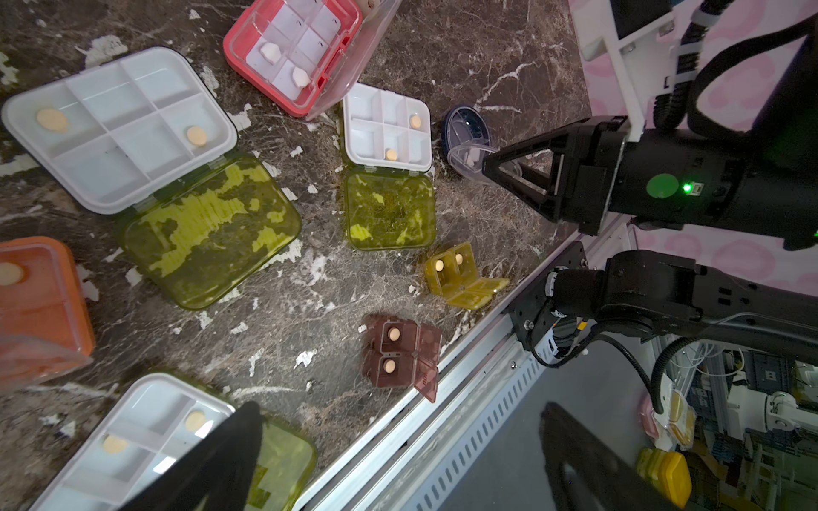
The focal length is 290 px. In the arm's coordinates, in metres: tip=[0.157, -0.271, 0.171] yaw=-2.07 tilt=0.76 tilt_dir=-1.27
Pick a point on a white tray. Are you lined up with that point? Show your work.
White tray: pixel (132, 103)
Where the gripper would land if it went straight down: (288, 330)
Error right in the image ≈ -0.095 m
Error up in the image ≈ 0.138 m
Image right, in the arm's axes = (cos(yaw), sin(yaw)) = (cos(-2.07), sin(-2.07)) = (-0.479, -0.878)
Image up, in the arm's axes = (-sin(yaw), cos(yaw)) = (0.878, -0.479)
Move = error right × image right + error up × image up = -0.095 × (-0.479, -0.878) + 0.138 × (0.878, -0.479) = (0.167, 0.017) m
Target = tip + move = (0.157, -0.271) + (0.167, 0.017) = (0.324, -0.254) m
Distance to move = √(0.167² + 0.017²) = 0.168 m
Lined up (within 0.02 m)? 0.168 ≥ 0.02, so no
